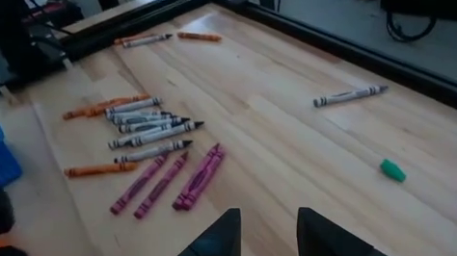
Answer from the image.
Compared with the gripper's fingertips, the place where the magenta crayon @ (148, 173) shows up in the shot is higher.
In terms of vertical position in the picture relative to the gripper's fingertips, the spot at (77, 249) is further down.
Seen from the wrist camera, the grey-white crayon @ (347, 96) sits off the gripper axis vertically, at 0.1 cm up.
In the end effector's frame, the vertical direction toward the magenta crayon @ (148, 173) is down.
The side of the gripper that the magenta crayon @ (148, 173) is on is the left.
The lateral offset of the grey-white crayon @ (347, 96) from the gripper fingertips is 12.0 cm right.
